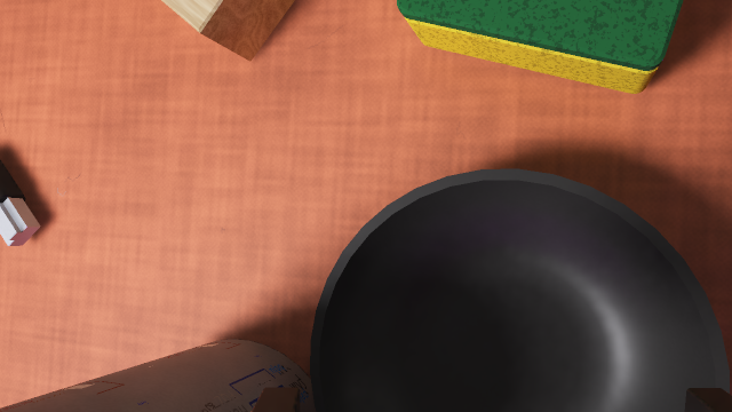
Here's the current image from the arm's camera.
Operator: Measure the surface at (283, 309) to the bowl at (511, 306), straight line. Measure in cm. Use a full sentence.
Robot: The segment joining the surface at (283, 309) and the bowl at (511, 306) has a length of 7.7 cm.
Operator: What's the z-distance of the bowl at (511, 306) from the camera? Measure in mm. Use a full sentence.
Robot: From the viewpoint of this photo, the bowl at (511, 306) is 181 mm away.
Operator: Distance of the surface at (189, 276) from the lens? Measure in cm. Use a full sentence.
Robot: The distance from the camera to the surface at (189, 276) is 22.0 cm.
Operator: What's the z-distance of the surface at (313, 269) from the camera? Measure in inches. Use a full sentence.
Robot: In camera coordinates, the surface at (313, 269) has a depth of 8.1 in.
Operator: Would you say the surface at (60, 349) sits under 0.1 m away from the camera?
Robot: no
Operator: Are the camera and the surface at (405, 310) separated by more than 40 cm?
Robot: no
